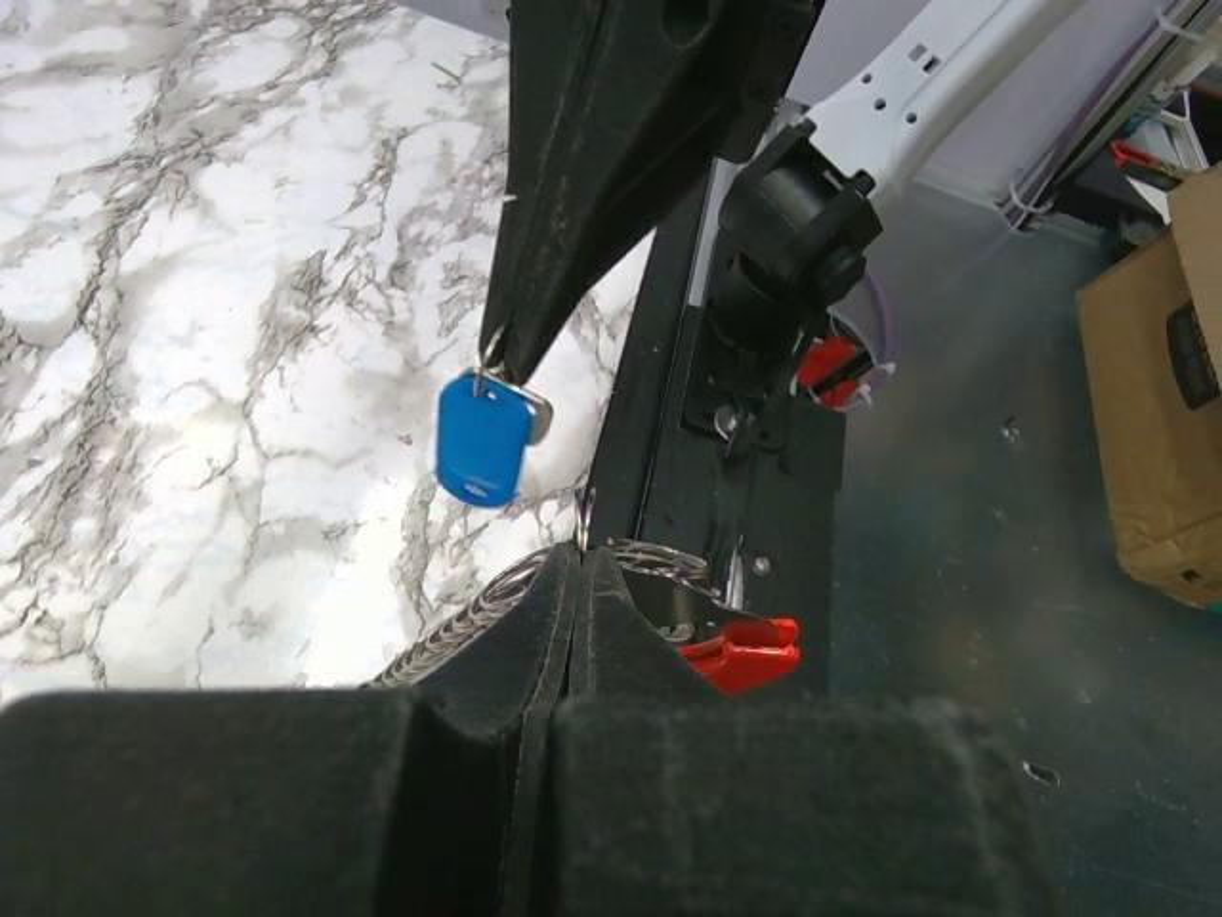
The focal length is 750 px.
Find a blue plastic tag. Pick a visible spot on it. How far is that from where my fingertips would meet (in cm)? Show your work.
Where the fingertips would meet: pixel (584, 562), depth: about 14.9 cm
Blue plastic tag: pixel (482, 425), depth: about 16.9 cm
Ahead = object depth - fingertip depth = 16.9 - 14.9 = 2.0 cm
Right of the fingertips: about -2.4 cm
Down from the fingertips: about -2.8 cm
Total distance = sqrt(ahead^2 + right^2 + down^2) = sqrt(2.0^2 + (-2.4)^2 + (-2.8)^2) = 4.2 cm
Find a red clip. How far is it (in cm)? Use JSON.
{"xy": [749, 658], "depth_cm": 19.6}
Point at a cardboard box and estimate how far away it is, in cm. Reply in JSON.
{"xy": [1152, 314], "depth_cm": 54.9}
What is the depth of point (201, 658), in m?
0.349
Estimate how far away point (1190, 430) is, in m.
0.480
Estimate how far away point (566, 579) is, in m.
0.121
